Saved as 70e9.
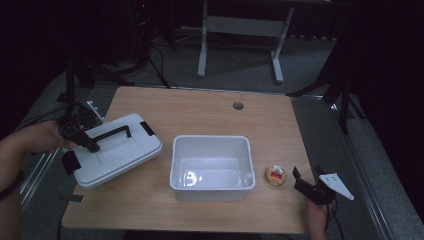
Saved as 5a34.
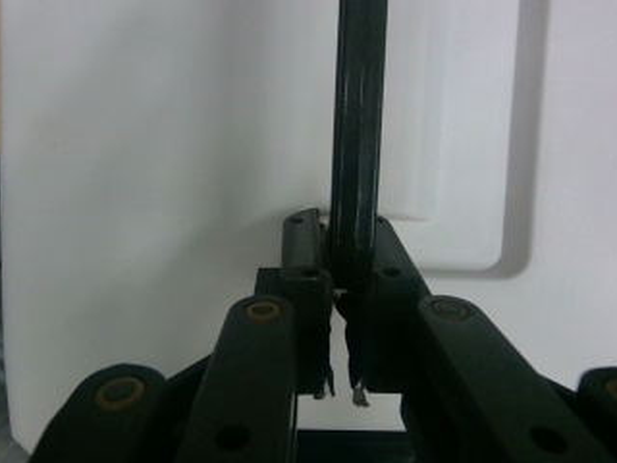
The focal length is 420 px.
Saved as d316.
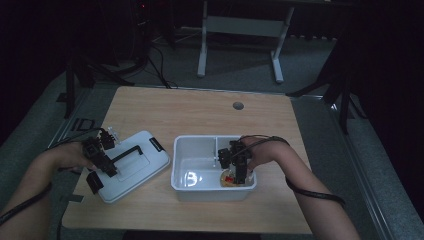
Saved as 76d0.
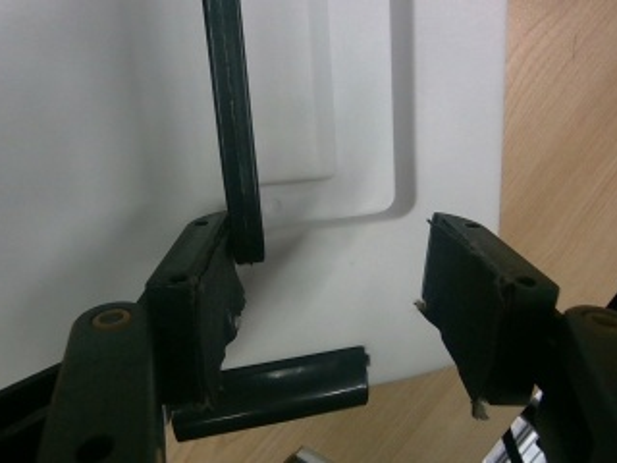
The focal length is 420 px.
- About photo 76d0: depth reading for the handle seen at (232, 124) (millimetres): 89
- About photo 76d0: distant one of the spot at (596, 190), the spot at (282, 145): spot at (596, 190)
